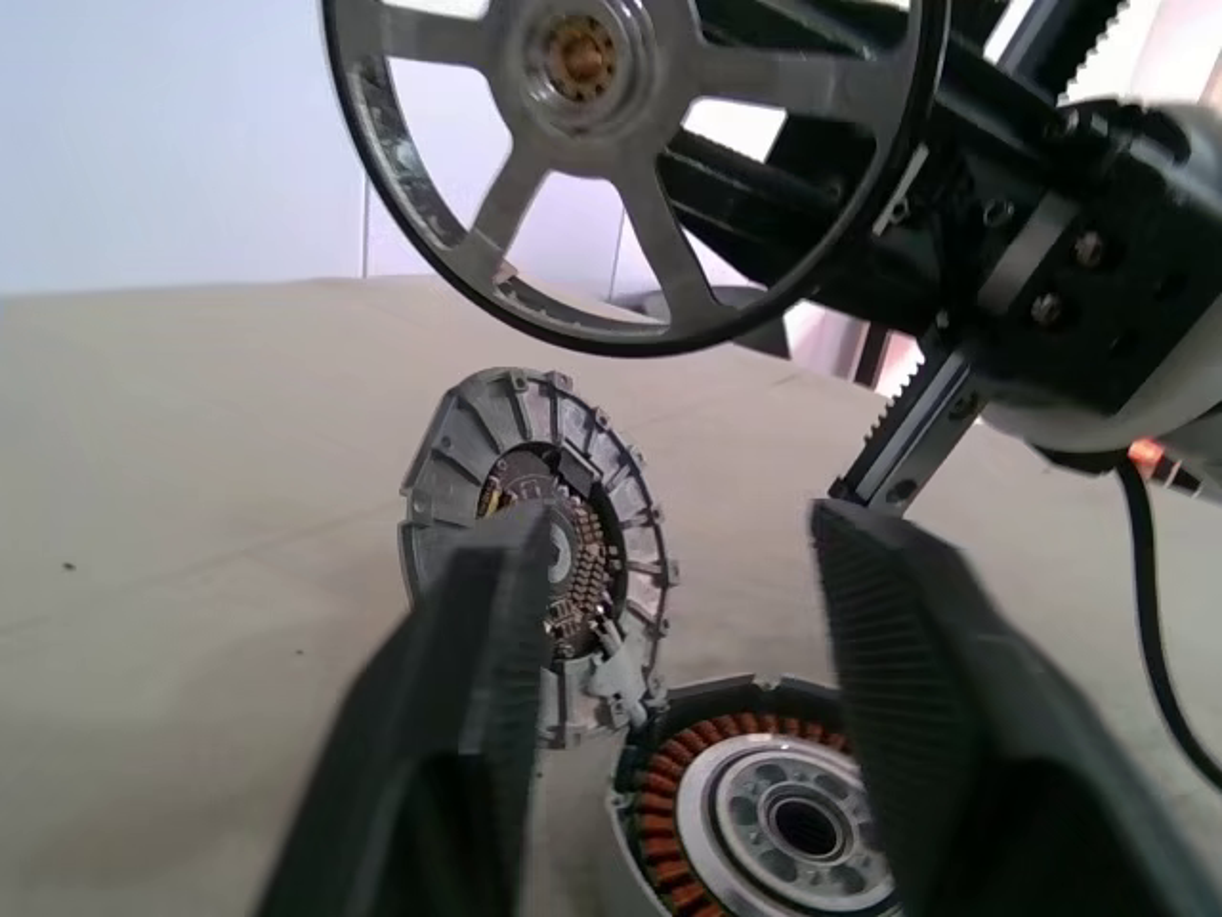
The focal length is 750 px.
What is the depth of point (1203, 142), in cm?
12.0
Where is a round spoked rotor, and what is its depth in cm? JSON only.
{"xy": [596, 81], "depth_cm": 9.2}
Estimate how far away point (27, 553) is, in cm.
25.5
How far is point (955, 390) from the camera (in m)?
0.127
